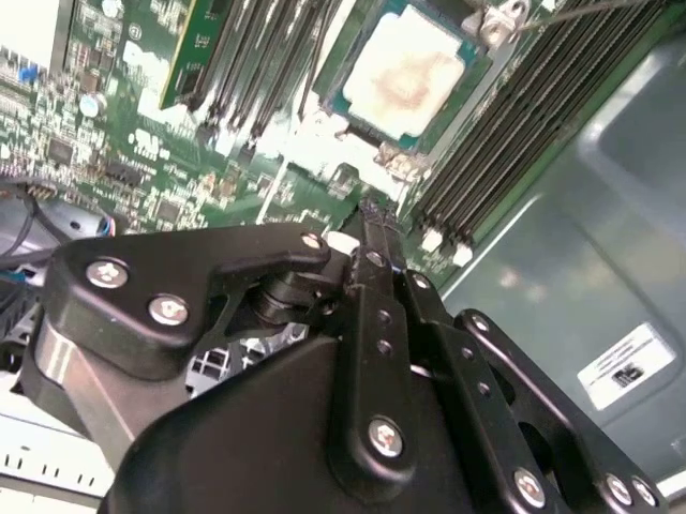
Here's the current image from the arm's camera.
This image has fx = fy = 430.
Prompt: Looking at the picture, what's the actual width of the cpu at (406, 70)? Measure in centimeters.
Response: 4.3

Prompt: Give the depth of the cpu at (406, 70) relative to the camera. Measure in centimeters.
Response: 18.4

